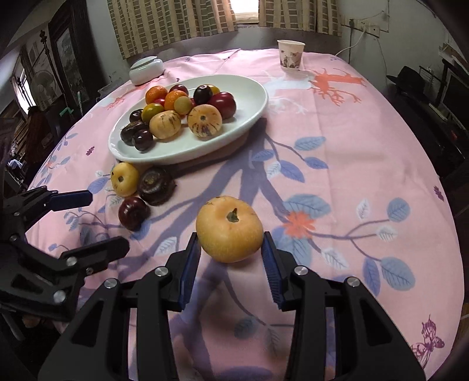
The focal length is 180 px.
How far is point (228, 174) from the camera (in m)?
0.190
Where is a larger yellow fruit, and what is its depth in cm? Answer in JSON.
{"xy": [228, 226], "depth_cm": 9.5}
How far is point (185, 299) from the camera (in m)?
0.069
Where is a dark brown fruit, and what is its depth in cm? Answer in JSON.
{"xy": [157, 185], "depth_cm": 17.0}
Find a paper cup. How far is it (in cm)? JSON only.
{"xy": [290, 50], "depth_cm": 33.1}
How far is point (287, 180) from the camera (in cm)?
17.3
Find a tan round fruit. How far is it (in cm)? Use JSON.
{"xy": [165, 124], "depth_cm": 21.2}
